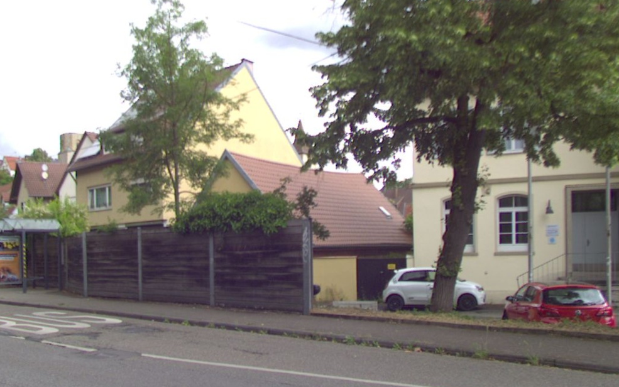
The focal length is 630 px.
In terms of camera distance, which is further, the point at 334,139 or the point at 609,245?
the point at 609,245

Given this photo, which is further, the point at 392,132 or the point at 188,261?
the point at 392,132

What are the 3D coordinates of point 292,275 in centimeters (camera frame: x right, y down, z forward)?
(-38, 177, 1393)

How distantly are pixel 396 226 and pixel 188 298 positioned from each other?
23.2 metres

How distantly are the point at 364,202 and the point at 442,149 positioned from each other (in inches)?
850

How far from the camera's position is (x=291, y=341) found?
1049 centimetres

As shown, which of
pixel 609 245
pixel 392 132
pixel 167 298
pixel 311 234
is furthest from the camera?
pixel 609 245

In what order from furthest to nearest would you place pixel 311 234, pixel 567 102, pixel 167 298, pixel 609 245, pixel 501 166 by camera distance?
pixel 501 166 > pixel 609 245 > pixel 167 298 > pixel 567 102 > pixel 311 234

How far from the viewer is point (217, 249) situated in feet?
50.8

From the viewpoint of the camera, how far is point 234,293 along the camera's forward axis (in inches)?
592

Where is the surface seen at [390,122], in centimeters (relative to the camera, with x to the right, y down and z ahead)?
(210, -183, 1755)

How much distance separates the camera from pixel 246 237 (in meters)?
14.9

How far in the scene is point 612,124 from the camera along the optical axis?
14.3 m

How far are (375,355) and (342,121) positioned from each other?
26.0 ft

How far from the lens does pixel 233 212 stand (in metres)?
14.7

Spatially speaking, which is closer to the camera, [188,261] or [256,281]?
[256,281]

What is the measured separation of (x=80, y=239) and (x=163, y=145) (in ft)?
16.9

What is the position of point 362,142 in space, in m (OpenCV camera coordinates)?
(1.26, -1.19, 15.84)

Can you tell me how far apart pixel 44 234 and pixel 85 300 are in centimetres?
710

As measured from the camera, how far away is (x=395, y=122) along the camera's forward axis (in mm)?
16143

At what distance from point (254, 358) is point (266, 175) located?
21908 millimetres

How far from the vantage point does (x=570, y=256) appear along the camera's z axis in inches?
962

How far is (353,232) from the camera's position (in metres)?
31.8
